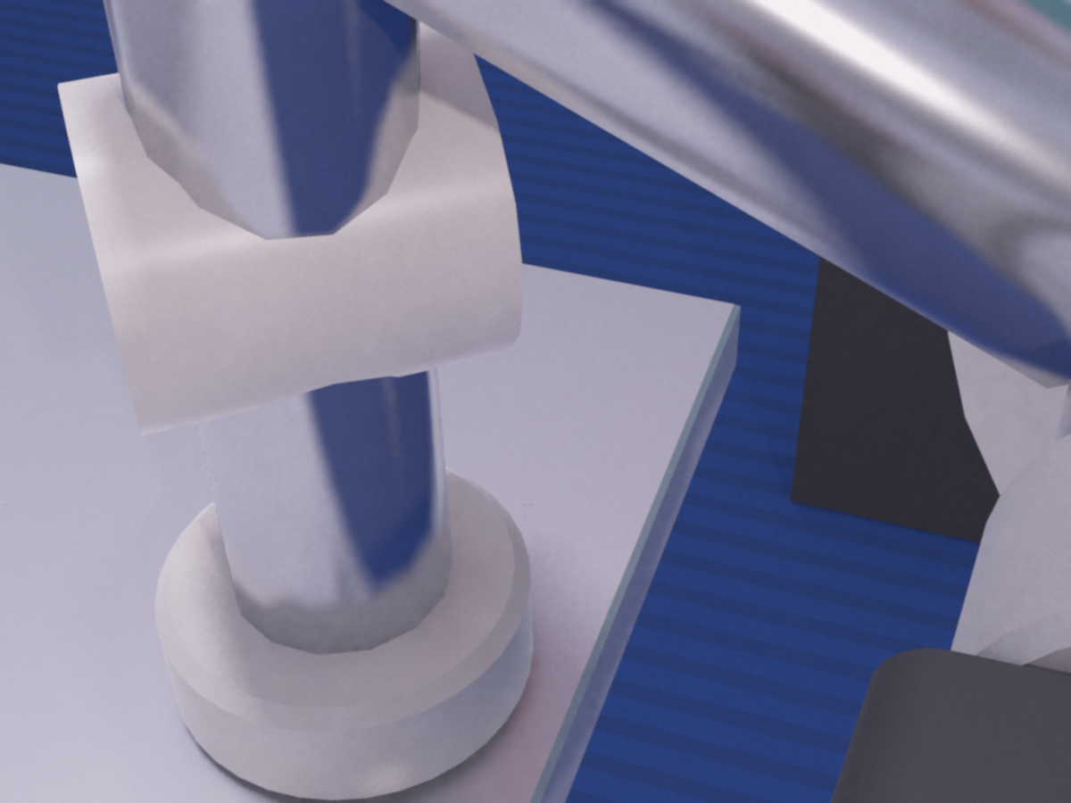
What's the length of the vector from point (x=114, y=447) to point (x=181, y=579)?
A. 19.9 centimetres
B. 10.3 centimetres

B

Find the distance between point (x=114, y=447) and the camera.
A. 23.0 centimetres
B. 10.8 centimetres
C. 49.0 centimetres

C

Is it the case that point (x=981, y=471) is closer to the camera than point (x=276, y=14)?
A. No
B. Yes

A

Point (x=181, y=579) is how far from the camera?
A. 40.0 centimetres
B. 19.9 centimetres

A

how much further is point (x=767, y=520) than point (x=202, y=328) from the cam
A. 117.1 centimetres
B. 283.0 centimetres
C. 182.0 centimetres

A

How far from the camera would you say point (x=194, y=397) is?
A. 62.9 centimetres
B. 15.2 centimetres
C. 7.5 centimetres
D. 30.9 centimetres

D

